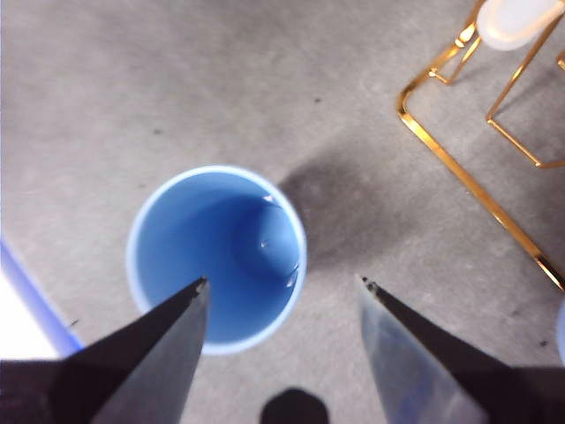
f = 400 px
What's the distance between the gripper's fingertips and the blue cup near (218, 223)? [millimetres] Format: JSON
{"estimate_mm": 134}
